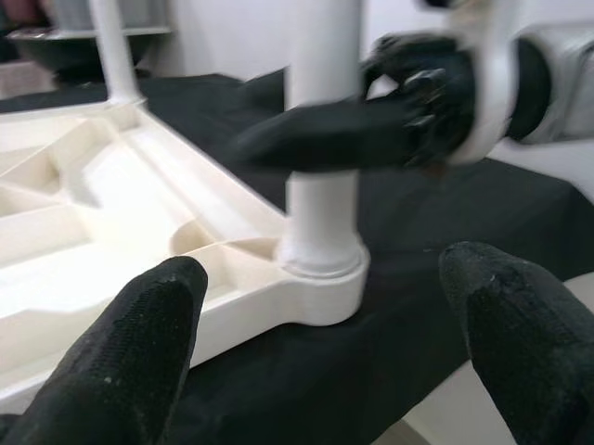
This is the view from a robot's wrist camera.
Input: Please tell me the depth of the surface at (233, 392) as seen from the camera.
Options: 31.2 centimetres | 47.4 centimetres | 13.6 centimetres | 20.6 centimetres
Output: 20.6 centimetres
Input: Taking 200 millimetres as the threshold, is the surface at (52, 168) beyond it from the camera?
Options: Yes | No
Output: Yes
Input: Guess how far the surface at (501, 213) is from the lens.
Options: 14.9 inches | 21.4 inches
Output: 14.9 inches
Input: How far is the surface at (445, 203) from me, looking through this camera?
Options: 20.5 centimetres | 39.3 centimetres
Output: 39.3 centimetres
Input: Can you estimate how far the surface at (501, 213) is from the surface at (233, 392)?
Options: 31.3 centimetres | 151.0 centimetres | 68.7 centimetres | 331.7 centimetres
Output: 31.3 centimetres
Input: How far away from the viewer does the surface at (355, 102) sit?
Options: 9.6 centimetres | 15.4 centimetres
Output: 15.4 centimetres
